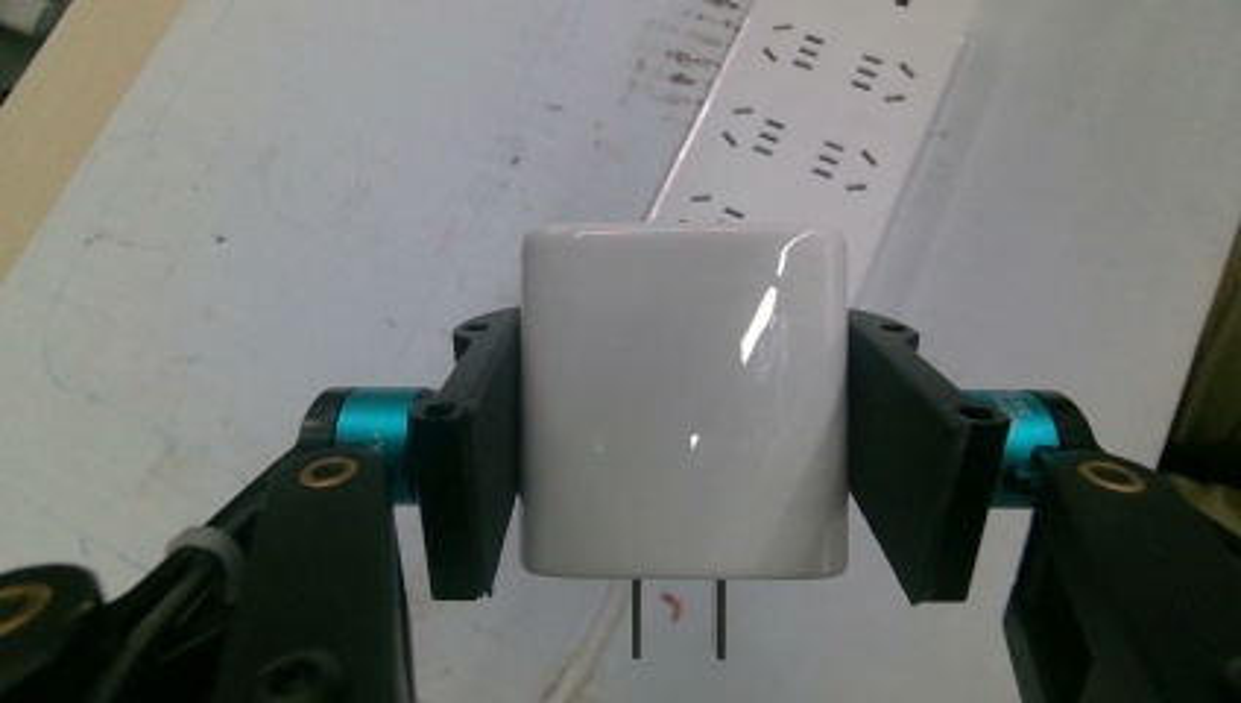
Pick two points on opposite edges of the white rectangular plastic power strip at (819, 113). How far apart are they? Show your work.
True span ≈ 8.5 cm
Edges: (720, 71), (914, 154)
Apparent span = √((914 − 720)² + (154 − 71)²) = 211 px
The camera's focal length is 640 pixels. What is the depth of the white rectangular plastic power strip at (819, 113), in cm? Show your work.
Distance from the camera = focal length × true span ÷ apparent span = 640 × 8.5 ÷ 211 = 25.8 cm
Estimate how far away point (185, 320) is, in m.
0.295
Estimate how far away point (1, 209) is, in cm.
31.8
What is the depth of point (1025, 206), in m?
0.269
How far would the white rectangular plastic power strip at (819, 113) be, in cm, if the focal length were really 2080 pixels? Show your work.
Distance from the camera = focal length × true span ÷ apparent span = 2080 × 8.5 ÷ 211 = 83.8 cm
